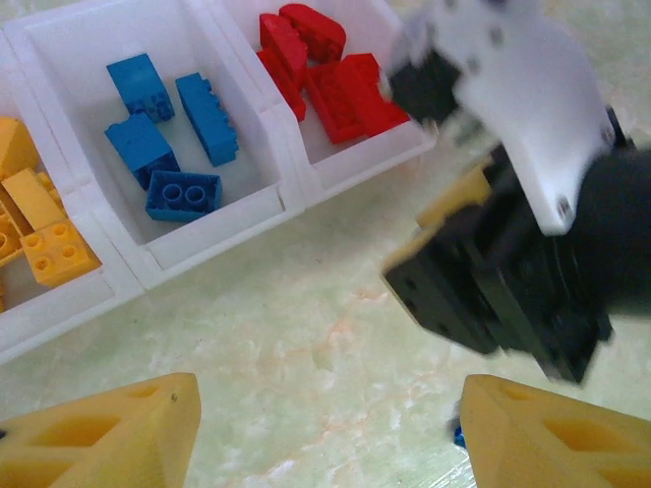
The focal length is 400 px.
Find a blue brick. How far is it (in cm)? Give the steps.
Position in the image: (136, 139)
Edges: (124, 162), (162, 136)
Size in the image = √((162 − 124)² + (162 − 136)²) = 46 px
Actual size ≈ 3.2 cm
Distance = focal length × actual size ÷ size in the image = 400 × 3.2 ÷ 46 = 27.8 cm
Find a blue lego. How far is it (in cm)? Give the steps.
Position in the image: (138, 83)
Edges: (123, 100), (161, 81)
Size in the image = √((161 − 123)² + (100 − 81)²) = 42 px
Actual size ≈ 3.0 cm
Distance = focal length × actual size ÷ size in the image = 400 × 3.0 ÷ 42 = 28.6 cm
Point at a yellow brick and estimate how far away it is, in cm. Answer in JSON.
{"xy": [25, 188], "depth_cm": 26.0}
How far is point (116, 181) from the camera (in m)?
0.300
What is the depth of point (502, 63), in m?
0.113
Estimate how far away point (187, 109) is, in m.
0.302
